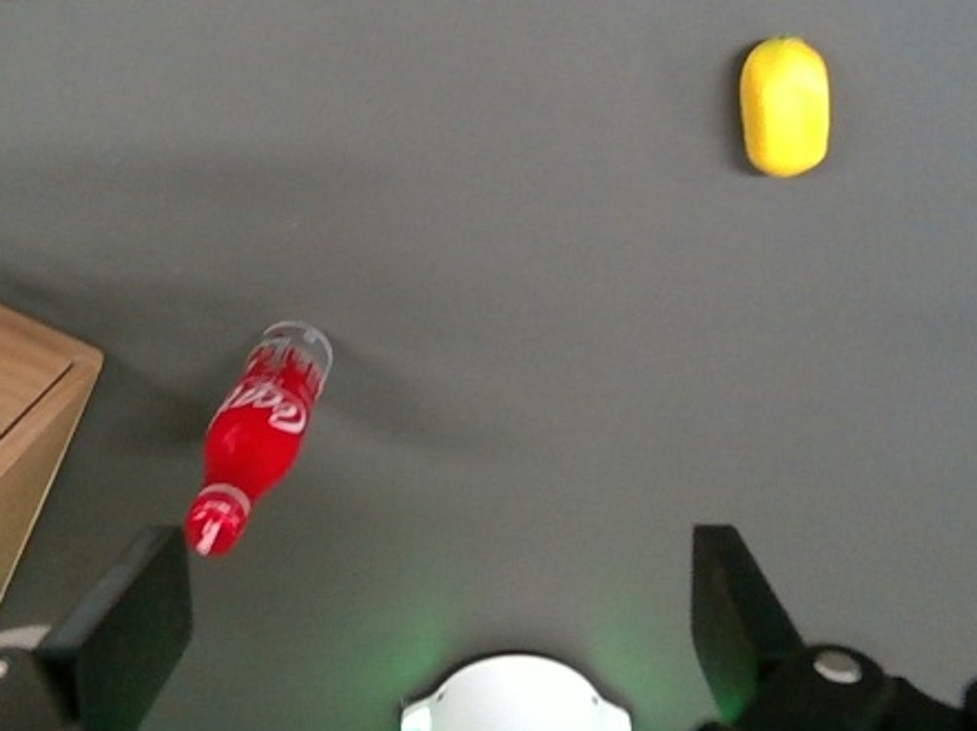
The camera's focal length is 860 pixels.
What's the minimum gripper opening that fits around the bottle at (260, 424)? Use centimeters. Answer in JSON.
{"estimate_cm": 5.2}

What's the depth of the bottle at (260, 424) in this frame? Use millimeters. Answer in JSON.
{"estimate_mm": 475}

